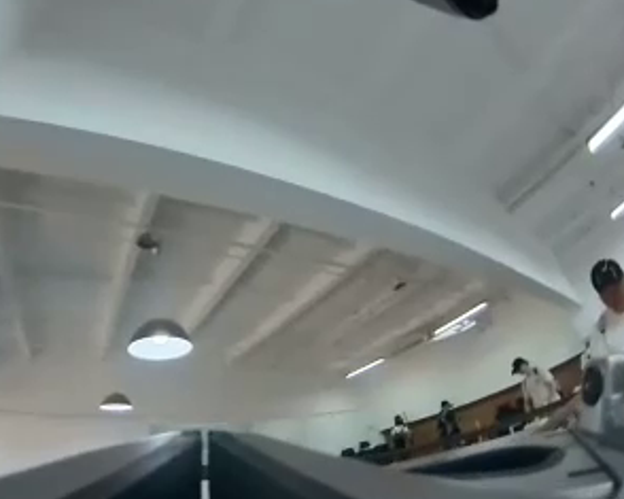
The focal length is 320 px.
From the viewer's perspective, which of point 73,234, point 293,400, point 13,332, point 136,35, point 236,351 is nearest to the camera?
point 136,35

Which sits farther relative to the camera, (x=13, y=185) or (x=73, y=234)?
(x=73, y=234)

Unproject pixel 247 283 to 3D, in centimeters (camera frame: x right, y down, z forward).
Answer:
(-93.7, 50.0, 465.2)

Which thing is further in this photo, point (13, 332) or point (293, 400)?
point (293, 400)

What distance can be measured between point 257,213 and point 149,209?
6.506ft

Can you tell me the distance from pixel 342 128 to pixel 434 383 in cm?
666.9

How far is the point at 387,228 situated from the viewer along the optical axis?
1679 mm

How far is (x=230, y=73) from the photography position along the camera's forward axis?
1.710 metres

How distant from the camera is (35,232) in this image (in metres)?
2.396

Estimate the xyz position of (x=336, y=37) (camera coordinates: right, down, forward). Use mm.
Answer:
(257, -1590, 2281)

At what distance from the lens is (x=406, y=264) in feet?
16.508

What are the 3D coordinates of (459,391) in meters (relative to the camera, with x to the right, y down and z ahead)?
(3.320, 2.958, 6.683)

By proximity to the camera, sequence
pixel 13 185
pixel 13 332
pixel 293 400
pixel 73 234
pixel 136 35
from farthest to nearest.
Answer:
pixel 293 400 → pixel 13 332 → pixel 73 234 → pixel 13 185 → pixel 136 35

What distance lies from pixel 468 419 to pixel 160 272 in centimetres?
702.2

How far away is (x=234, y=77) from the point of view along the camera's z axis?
1708 mm

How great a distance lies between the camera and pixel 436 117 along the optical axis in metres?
3.216

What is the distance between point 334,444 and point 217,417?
304.3cm

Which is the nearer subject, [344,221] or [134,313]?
[344,221]

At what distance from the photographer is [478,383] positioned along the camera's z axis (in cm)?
658.7

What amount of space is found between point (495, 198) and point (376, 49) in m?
2.654

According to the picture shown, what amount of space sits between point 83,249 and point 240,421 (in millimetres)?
4769

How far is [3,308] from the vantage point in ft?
9.299

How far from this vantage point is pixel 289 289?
201.06 inches
